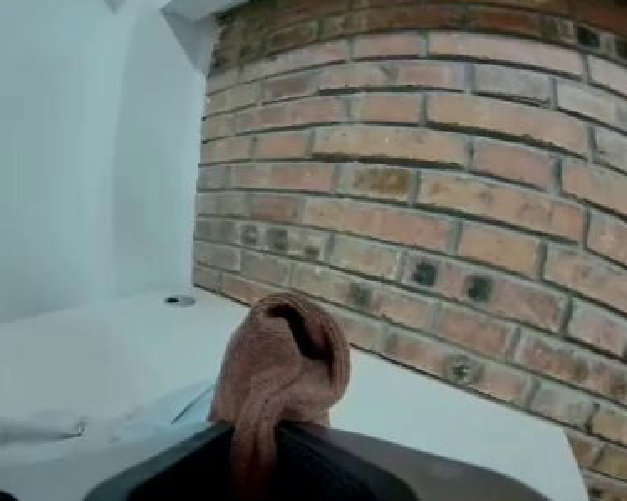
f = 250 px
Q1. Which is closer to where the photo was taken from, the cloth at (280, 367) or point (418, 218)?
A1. The cloth at (280, 367).

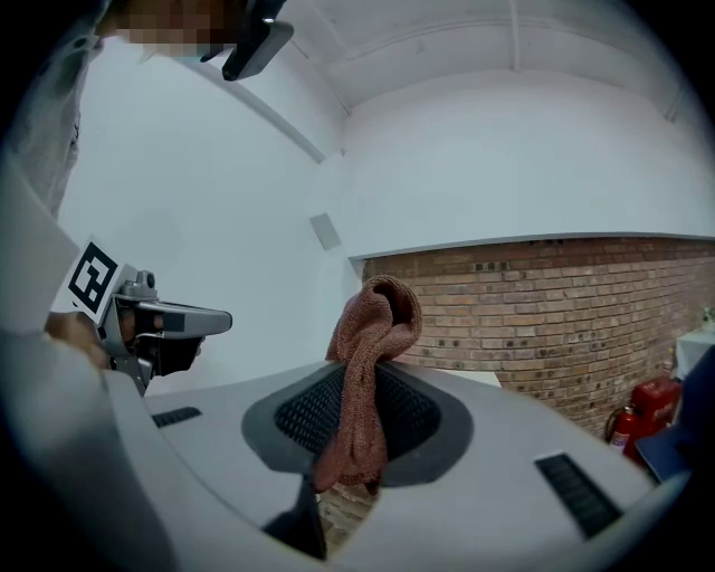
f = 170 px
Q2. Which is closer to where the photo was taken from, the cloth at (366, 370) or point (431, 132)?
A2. The cloth at (366, 370).

